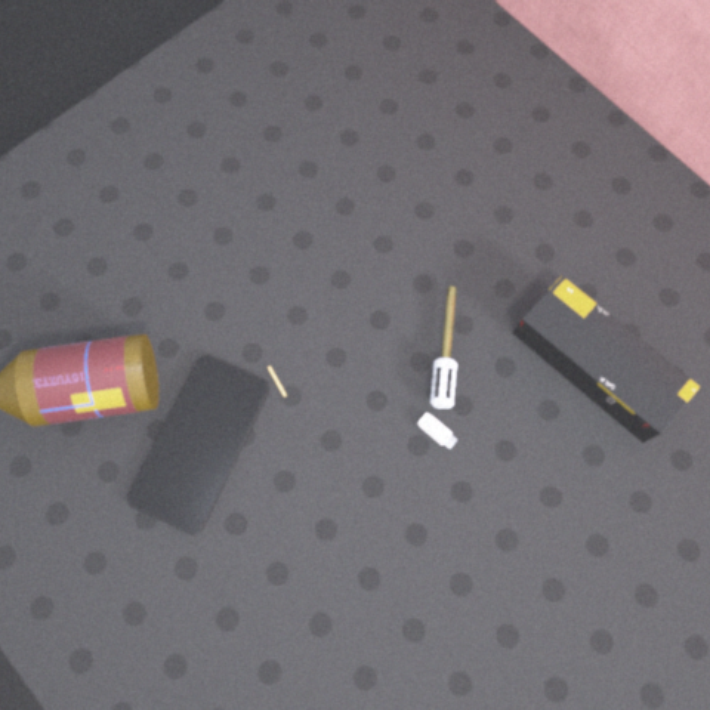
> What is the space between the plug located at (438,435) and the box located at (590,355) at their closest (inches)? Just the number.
4.6
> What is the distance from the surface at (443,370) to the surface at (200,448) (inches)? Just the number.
9.3
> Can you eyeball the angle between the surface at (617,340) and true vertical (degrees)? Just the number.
90
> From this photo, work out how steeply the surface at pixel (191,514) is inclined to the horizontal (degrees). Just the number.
0
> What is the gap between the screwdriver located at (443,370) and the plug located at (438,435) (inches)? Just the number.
0.3
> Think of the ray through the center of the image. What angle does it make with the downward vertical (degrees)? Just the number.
18
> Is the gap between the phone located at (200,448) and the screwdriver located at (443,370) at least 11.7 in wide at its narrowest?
Nope.
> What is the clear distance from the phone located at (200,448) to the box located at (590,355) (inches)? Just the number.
9.5
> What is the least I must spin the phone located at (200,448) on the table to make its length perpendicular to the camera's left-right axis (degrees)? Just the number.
19
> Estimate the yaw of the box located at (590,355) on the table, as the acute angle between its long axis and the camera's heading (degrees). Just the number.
52
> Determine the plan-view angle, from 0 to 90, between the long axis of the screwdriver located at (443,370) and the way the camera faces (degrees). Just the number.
2
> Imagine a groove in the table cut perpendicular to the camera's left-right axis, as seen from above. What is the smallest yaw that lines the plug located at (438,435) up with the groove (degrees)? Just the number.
54
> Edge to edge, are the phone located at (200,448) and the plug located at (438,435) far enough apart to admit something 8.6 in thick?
Nope.
